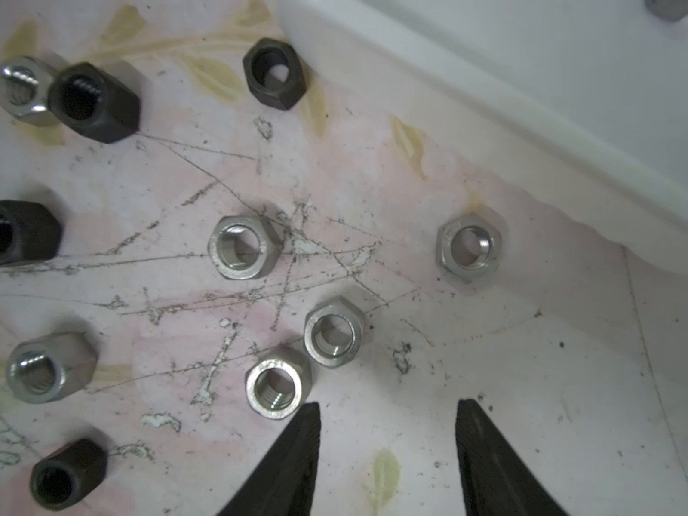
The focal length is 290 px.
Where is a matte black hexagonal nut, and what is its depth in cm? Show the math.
Position in the image: (276, 93)
Edges: (246, 81), (301, 67)
Size in the image = sqrt((301 - 246)^2 + (81 - 67)^2) = 57 px
Actual size ≈ 2.2 cm
Depth = focal length * actual size / size in the image = 290 * 2.2 / 57 = 11.2 cm
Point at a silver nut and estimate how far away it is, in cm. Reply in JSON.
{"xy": [236, 264], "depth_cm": 11.9}
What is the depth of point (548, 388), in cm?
12.9
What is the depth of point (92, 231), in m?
0.124
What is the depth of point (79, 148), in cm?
12.3
